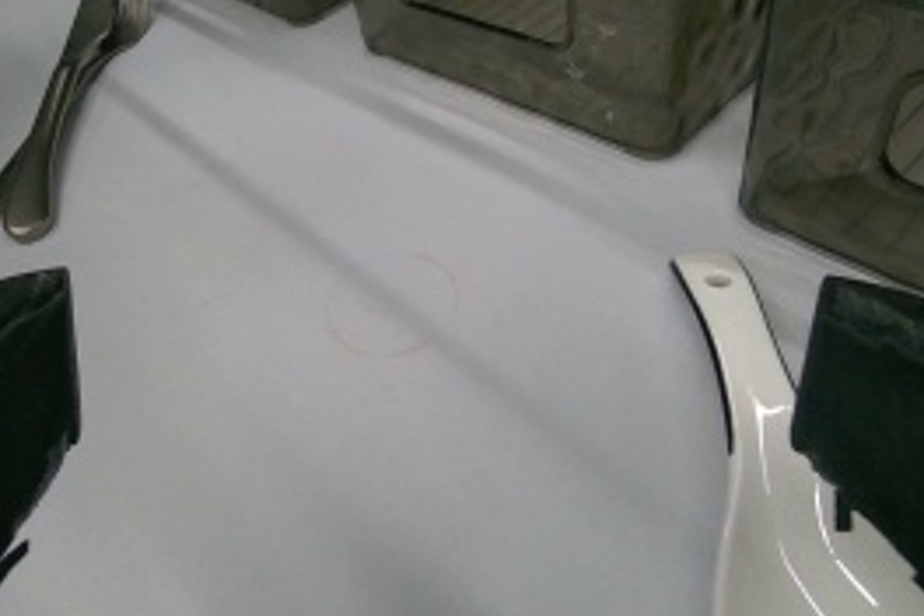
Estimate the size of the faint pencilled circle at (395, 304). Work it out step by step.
Real size ≈ 3.9 cm
Edge pixels: (327, 304), (456, 304)
Size in pixels = 456 - 327 = 129 px
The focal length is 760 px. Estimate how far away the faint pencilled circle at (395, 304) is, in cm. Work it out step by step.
Distance = focal length × real size / size in pixels = 760 × 3.9 / 129 = 23.0 cm
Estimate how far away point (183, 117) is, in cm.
33.0
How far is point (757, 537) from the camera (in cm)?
15.4
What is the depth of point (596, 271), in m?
0.216
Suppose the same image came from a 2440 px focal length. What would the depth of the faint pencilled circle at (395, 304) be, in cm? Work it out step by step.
Distance = focal length × real size / size in pixels = 2440 × 3.9 / 129 = 73.8 cm
